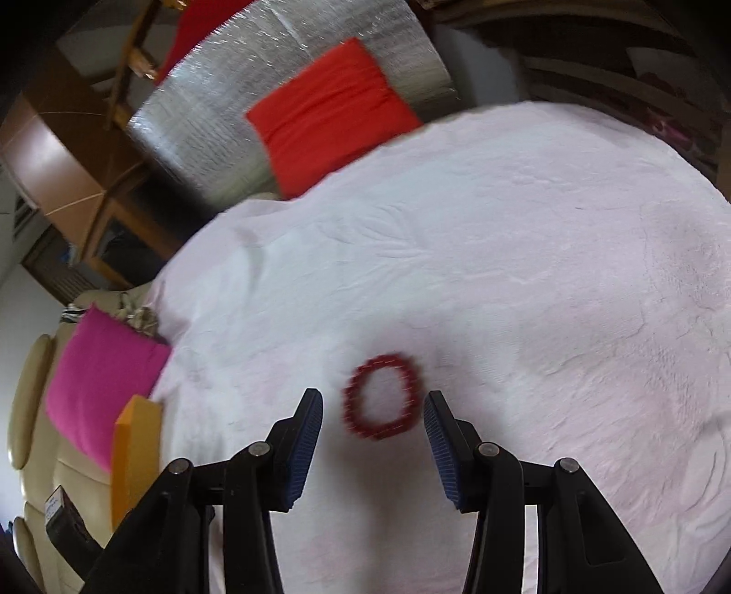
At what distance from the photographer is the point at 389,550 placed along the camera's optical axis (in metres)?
0.132

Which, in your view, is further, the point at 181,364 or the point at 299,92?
the point at 299,92

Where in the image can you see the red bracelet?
(382, 395)

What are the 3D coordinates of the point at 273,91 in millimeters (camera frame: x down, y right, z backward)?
(-676, -282, -581)

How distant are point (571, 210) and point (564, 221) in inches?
0.72

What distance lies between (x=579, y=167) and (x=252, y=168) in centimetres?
95.4

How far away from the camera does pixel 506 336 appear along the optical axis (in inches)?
6.76

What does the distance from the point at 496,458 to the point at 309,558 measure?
17.8 cm

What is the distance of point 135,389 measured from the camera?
0.461m

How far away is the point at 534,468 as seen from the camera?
0.068 meters

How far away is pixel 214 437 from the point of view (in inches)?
11.21

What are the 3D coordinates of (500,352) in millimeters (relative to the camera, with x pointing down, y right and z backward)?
(20, 84, -169)

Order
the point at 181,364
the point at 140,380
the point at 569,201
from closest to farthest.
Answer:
the point at 569,201 < the point at 181,364 < the point at 140,380

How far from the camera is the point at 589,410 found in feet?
0.394

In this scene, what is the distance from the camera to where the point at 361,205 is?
0.364 meters

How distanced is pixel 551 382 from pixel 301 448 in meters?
0.144

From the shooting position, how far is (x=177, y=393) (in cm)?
38.3

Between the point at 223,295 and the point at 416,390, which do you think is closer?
the point at 416,390
